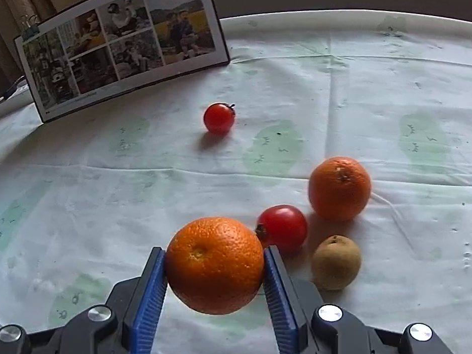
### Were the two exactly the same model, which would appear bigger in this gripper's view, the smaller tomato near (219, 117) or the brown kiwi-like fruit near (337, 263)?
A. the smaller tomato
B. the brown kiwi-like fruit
B. the brown kiwi-like fruit

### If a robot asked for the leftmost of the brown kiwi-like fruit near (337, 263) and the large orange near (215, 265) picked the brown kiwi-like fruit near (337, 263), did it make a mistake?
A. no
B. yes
B. yes

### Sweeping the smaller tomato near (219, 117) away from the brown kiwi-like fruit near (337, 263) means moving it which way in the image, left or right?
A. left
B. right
A. left

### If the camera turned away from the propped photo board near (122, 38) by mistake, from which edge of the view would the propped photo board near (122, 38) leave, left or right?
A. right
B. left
B. left

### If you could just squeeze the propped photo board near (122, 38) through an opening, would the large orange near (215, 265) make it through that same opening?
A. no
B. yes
B. yes

